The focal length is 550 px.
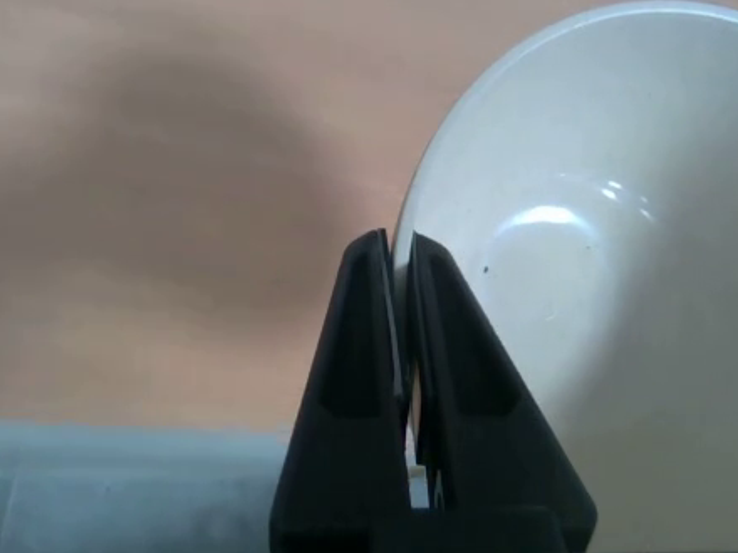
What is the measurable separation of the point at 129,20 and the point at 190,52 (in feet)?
0.10

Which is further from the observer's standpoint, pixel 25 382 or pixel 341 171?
pixel 341 171

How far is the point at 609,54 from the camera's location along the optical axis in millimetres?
139

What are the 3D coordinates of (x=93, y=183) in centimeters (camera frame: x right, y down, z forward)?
(-11.2, -3.8, 22.0)

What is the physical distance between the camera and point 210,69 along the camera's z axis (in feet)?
0.90

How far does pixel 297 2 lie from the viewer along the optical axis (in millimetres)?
327

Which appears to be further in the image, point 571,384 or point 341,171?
point 341,171

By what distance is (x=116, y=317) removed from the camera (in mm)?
201

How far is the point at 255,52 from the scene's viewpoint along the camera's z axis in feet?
0.96

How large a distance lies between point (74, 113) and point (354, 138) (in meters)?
0.13

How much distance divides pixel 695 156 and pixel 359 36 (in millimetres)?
230

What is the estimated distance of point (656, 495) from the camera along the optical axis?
15.6 centimetres

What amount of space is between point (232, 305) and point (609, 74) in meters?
0.16

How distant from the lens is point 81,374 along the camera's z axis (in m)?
0.19

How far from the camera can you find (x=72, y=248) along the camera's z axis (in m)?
0.21

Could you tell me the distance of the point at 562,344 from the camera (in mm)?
179

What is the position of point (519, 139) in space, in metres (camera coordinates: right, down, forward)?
(0.042, -0.038, 0.154)

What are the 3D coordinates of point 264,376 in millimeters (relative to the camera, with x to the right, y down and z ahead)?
(-41, 39, 215)

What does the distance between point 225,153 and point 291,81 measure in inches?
2.61

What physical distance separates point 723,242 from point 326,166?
17.4cm
